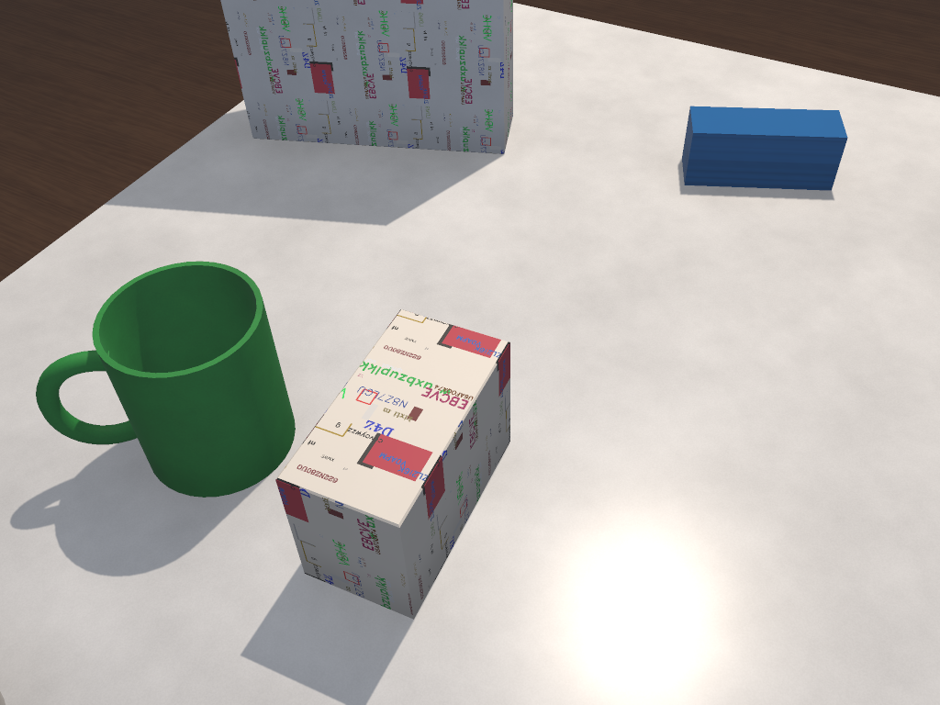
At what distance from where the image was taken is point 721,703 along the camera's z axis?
1.249ft

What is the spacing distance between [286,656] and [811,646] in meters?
0.23

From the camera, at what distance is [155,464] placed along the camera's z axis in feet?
1.49

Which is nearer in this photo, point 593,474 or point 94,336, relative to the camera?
point 94,336

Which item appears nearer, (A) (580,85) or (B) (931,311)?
(B) (931,311)

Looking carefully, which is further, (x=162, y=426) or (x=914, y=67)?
(x=914, y=67)

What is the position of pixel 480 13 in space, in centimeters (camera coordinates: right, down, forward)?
(0.7, -21.8, 58.7)

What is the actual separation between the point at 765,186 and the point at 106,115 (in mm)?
1767

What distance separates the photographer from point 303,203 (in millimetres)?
629

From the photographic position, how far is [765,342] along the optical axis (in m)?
0.52

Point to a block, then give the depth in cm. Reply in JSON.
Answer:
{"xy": [763, 148], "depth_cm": 60.2}

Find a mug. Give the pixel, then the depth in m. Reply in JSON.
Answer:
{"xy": [196, 408], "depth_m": 0.414}

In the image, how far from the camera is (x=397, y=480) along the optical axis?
372 mm

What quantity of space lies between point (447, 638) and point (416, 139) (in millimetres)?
384

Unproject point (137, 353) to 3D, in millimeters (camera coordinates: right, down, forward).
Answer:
(-167, 1, 460)

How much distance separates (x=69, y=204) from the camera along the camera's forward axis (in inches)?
70.65

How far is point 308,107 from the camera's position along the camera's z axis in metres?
0.66

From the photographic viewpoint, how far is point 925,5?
7.397 feet

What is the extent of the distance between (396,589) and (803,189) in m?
0.40
